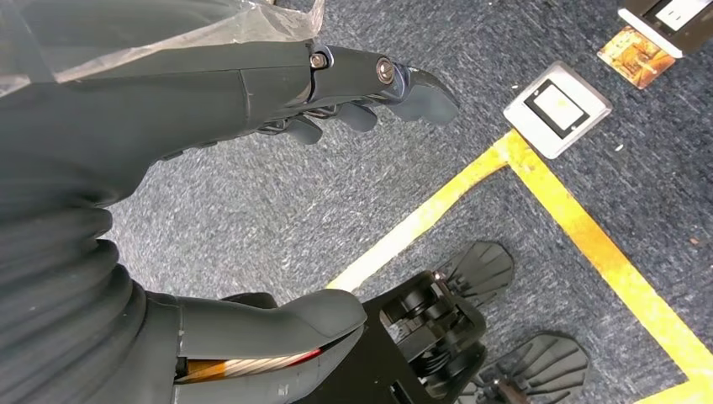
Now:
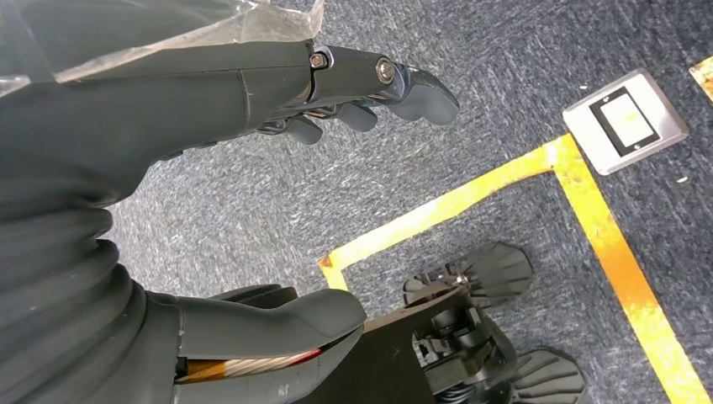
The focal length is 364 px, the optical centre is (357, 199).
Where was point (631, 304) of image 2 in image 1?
[608, 271]
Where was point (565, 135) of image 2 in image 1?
[510, 131]
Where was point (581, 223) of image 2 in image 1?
[545, 206]
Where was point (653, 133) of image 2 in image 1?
[583, 113]
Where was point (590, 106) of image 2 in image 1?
[525, 101]
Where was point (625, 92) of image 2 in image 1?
[550, 83]
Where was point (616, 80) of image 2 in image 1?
[540, 75]
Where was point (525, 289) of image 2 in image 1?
[510, 280]
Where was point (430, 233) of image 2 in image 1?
[413, 247]
